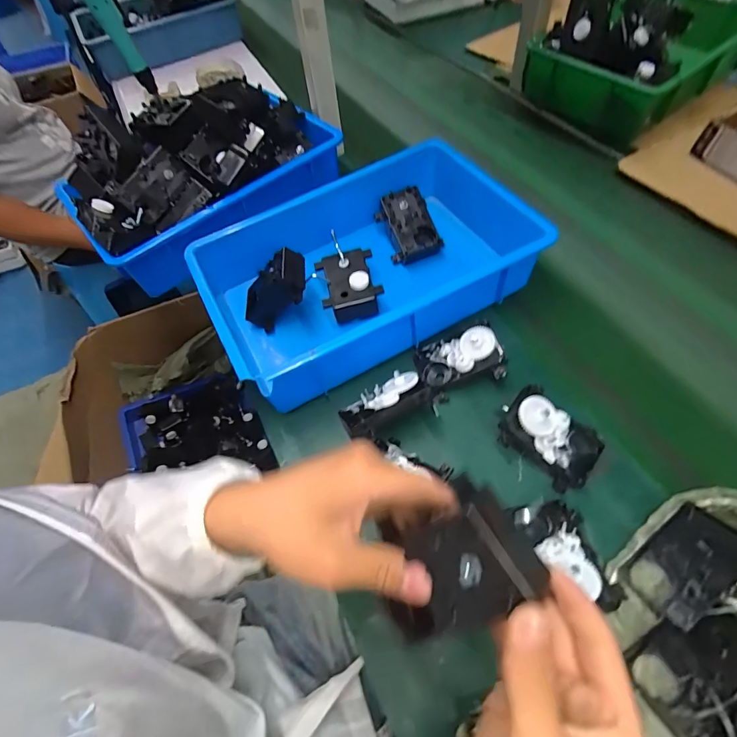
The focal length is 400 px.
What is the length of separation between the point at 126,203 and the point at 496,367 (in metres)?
0.57

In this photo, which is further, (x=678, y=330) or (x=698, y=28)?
(x=698, y=28)

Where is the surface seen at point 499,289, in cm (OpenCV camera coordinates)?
(16.4, -10.0, 50.6)

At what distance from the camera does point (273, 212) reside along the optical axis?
22.64 inches

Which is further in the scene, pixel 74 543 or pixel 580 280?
pixel 580 280

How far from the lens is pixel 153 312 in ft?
3.55

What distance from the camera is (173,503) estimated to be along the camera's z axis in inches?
11.21

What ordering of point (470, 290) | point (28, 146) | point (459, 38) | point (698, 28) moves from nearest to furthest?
point (470, 290) → point (698, 28) → point (28, 146) → point (459, 38)

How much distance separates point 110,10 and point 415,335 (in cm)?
86.6

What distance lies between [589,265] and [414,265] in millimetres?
261

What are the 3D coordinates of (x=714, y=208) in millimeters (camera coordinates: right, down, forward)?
(513, -237, 598)

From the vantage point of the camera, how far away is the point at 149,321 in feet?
3.58

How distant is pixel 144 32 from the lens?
3.313ft

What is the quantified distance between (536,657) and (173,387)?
1198 mm

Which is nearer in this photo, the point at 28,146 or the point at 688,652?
the point at 688,652

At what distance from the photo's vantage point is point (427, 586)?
0.23 m

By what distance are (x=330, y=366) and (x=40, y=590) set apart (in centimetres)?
29.9

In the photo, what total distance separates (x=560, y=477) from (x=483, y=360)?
0.15 metres

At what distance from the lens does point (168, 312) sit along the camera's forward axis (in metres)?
1.09

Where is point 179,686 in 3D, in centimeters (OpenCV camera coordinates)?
(-13.5, 22.6, 28.8)

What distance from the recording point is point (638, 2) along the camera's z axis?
653 mm

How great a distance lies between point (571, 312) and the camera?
609 mm

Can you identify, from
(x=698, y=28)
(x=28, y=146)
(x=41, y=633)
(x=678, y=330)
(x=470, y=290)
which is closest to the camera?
(x=41, y=633)
